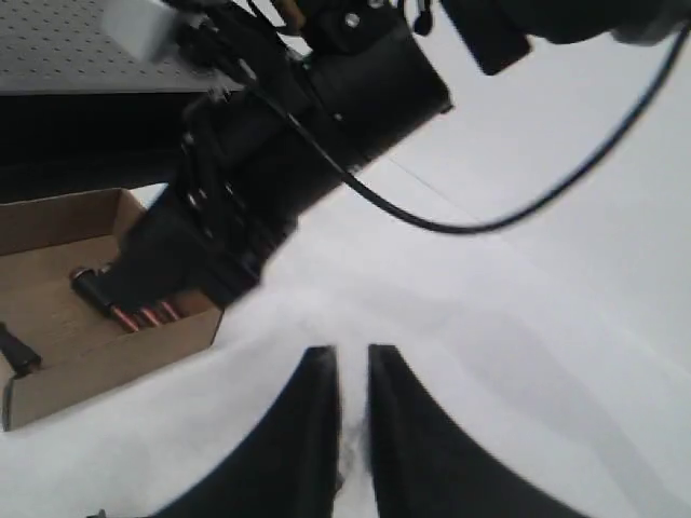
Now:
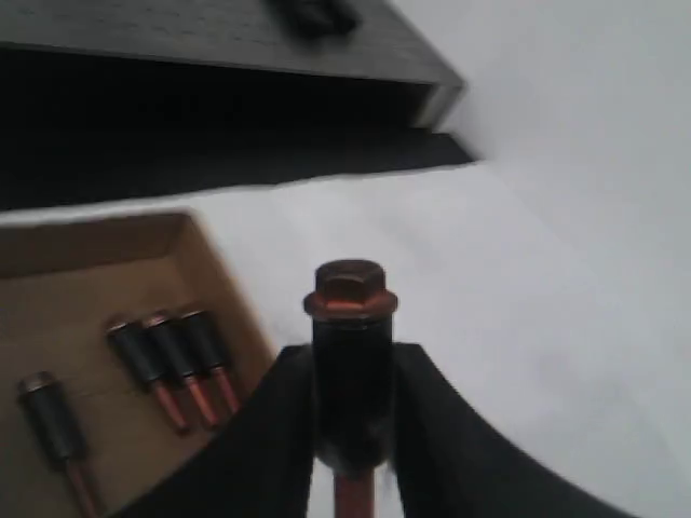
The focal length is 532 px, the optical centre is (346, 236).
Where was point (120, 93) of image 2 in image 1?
[12, 168]
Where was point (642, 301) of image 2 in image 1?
[437, 243]
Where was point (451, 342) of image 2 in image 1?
[295, 279]
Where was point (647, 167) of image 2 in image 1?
[424, 161]
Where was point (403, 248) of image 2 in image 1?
hidden
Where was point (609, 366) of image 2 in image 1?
[415, 280]
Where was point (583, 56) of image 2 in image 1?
hidden
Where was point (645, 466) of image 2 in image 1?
[448, 329]
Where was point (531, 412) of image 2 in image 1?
[359, 309]
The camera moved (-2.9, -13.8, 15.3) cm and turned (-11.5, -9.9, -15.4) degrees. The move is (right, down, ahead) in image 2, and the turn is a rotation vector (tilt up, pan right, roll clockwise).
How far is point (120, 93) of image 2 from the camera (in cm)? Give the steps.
Match in image 1: (12, 168)
Lens distortion: small
With the camera's turn undone = (12, 168) rotated by (11.5, 9.9, 15.4) degrees = (155, -7)
Parallax in y = -7 - 93 = -100 px
Pixels from centre = -7 - 236 = -243 px
Depth = (focal length * move down - pixels from centre * move ahead) / parallax = (532 * (-13.8) - (-243) * 15.3) / (-100) = (-7341.6 - (-3717.9)) / (-100) = -3623.7 / (-100) = 36.2 cm
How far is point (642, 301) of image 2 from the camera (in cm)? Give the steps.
Match in image 1: (437, 243)
Lens distortion: small
With the camera's turn undone = (437, 243) rotated by (11.5, 9.9, 15.4) degrees = (546, 172)
Parallax in y = 172 - 301 = -129 px
Pixels from centre = 172 - 236 = -64 px
Depth = (focal length * move down - pixels from centre * move ahead) / parallax = (532 * (-13.8) - (-64) * 15.3) / (-129) = (-7341.6 - (-979.2)) / (-129) = -6362.4 / (-129) = 49.3 cm
